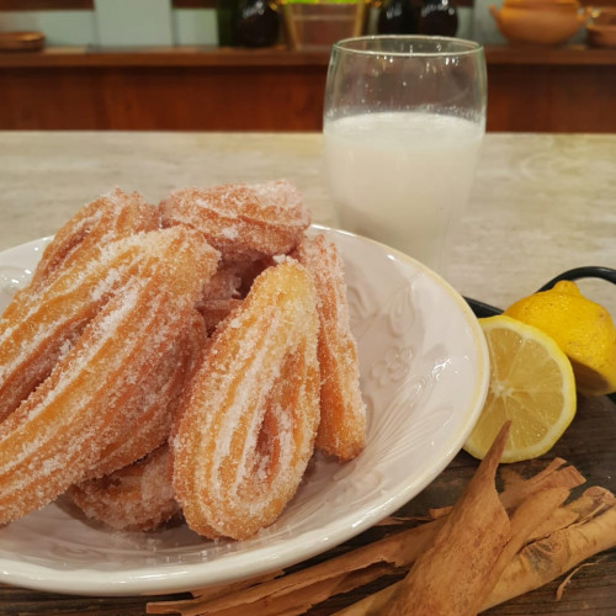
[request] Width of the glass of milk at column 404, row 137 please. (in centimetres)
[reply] 7.9 centimeters
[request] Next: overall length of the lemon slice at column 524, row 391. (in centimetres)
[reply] 5.7 centimeters
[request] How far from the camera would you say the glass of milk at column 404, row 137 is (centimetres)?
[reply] 50.9 centimeters
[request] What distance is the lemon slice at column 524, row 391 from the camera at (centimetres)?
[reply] 43.8 centimeters
